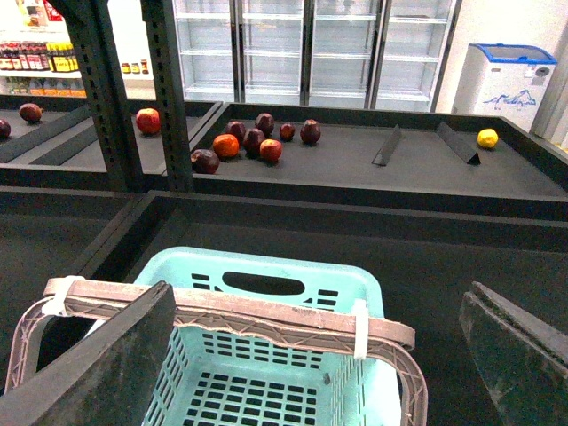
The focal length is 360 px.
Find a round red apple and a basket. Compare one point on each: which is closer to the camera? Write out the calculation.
Round red apple: pixel (271, 148), depth ≈ 119.1 cm
Basket: pixel (219, 377), depth ≈ 51.7 cm
Depths: 51.7 < 119.1
Closer to the camera: basket
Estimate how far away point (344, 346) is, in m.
0.231
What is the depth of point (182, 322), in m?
0.241
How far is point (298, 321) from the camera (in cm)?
23.4
